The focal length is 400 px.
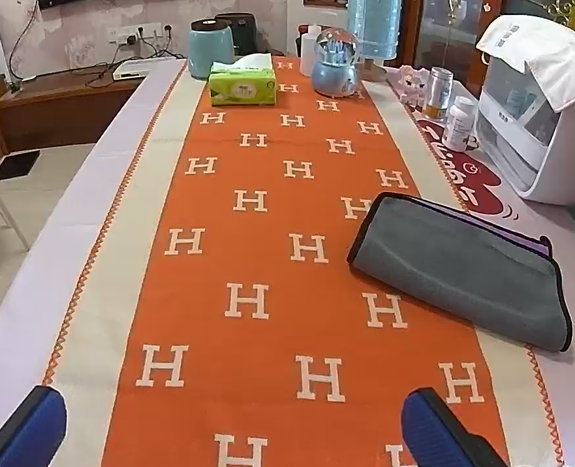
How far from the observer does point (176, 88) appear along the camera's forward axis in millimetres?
864

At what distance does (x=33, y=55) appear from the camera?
204.4 cm

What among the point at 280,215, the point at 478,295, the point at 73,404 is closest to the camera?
the point at 73,404

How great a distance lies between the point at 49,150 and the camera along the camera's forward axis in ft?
6.859

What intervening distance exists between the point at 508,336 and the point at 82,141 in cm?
234.4

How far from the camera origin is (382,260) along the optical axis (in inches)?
17.46

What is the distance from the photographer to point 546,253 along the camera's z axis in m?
0.510

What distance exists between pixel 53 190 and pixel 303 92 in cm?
153.5

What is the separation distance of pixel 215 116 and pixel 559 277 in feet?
2.139

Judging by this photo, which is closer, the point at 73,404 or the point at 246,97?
the point at 73,404

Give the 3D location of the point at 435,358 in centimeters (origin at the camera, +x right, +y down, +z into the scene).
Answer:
(15.6, 12.3, 37.9)

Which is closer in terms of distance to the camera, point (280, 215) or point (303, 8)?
point (280, 215)

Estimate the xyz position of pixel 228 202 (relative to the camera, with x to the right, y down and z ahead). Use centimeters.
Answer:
(-7.9, -4.2, 54.2)

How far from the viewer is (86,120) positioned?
2028 mm

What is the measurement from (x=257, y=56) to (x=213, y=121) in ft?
0.659

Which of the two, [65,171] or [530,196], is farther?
[65,171]

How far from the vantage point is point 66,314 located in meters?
0.381

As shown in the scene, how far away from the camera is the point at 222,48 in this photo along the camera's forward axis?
862 mm

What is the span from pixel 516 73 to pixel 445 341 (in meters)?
0.500

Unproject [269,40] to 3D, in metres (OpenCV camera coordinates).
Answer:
(-0.070, -1.142, 2.176)

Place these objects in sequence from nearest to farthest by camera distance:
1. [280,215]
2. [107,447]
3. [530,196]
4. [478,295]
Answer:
[107,447], [478,295], [280,215], [530,196]

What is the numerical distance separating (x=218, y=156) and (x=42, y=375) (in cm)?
42.6

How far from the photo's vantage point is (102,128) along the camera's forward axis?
2.076 metres
